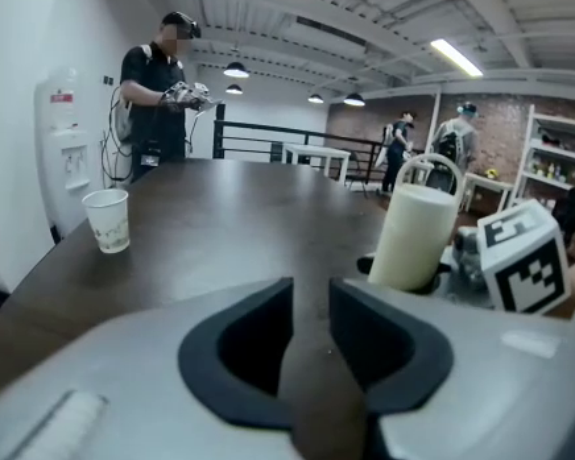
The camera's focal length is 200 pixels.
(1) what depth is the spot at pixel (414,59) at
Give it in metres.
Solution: It's about 2.155 metres away.
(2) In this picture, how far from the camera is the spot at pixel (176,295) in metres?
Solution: The spot at pixel (176,295) sits about 0.251 metres away.
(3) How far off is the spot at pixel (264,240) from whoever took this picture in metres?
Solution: 0.392 metres from the camera.
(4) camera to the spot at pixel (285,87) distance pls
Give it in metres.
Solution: It's roughly 4.359 metres from the lens.
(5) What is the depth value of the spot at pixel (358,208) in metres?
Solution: It's 0.578 metres away.
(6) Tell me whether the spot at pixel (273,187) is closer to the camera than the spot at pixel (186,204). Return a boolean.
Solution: false
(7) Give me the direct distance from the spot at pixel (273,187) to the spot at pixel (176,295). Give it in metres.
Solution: I get 0.516 metres.
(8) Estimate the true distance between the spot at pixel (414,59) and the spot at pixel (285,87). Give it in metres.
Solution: Best guess: 3.301 metres.
